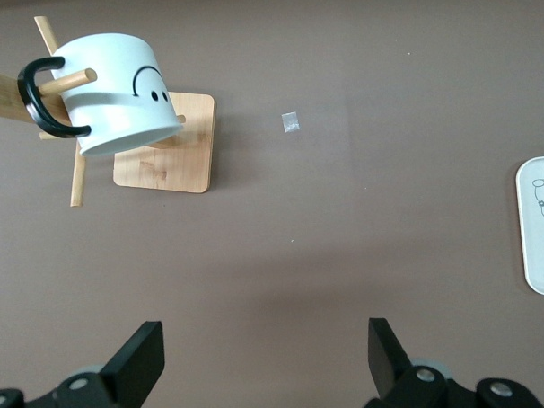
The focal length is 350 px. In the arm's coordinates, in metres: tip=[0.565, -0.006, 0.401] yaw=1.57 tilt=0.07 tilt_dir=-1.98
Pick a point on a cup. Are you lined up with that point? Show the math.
Cup: pixel (122, 111)
Going straight down, the gripper lands at: (300, 219)
Gap right in the picture ~ -0.127 m
Gap up in the picture ~ 0.125 m
Picture right, in the arm's axes = (cos(yaw), sin(yaw)) = (cos(1.57), sin(1.57)) = (0.001, 1.000)
Picture up, in the arm's axes = (-sin(yaw), cos(yaw)) = (-1.000, 0.001)
Move = gap right * picture right + gap up * picture up = -0.127 * (0.001, 1.000) + 0.125 * (-1.000, 0.001) = (-0.125, -0.127) m
Target = tip + move = (0.565, -0.006) + (-0.125, -0.127) = (0.440, -0.133) m
Distance to move = sqrt((-0.125)**2 + (-0.127)**2) = 0.178 m
Lined up (within 0.02 m)? 0.178 >= 0.02, so no
